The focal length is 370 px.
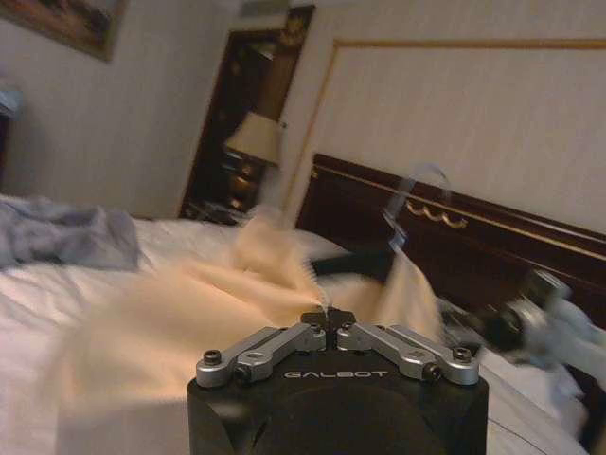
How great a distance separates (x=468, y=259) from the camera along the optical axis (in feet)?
6.10

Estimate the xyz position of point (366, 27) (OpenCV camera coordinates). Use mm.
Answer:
(422, -1392, 2518)

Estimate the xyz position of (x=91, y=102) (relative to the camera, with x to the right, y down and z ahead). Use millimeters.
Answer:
(-1821, -1102, 3156)

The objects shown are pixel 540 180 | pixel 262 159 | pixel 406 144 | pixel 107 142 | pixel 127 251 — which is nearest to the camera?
pixel 127 251

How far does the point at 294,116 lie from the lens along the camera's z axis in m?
2.91

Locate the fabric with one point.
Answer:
[190,323]

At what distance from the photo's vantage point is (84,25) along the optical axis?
9.663 ft

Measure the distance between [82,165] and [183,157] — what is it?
3.076ft

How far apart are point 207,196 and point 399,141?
2.26m

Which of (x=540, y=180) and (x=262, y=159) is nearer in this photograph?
(x=540, y=180)

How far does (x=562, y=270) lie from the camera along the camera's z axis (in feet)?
5.20

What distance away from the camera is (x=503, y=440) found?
0.81 m

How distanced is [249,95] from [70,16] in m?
1.53

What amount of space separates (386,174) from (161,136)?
2.45 metres

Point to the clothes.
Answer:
[276, 293]

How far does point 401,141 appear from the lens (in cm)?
223.8

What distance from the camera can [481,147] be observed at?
1.92 meters

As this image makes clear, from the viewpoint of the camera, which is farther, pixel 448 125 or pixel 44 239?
pixel 448 125

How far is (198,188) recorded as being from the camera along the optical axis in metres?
3.89
